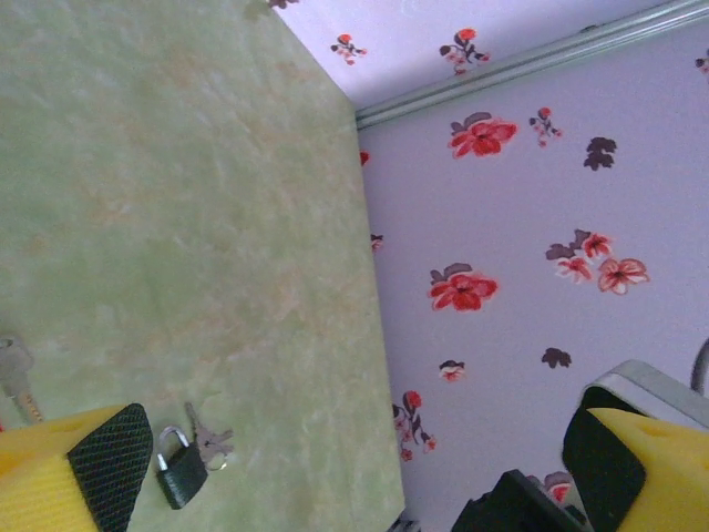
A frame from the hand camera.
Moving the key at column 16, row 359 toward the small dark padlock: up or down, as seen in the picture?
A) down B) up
A)
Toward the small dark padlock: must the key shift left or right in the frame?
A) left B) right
B)
